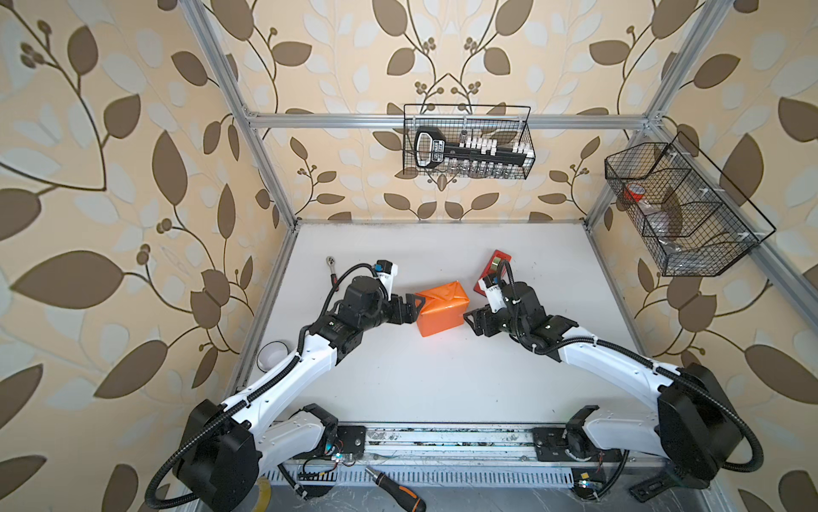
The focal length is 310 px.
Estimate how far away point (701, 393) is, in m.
0.414
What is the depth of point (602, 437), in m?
0.607
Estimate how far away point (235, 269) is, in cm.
92.7
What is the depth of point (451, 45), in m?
0.795
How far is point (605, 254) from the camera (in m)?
1.184
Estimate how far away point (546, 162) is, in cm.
105.6
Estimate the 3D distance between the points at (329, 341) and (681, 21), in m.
1.085
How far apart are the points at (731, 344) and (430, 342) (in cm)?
70.5
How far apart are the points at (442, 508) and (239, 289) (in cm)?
78.6
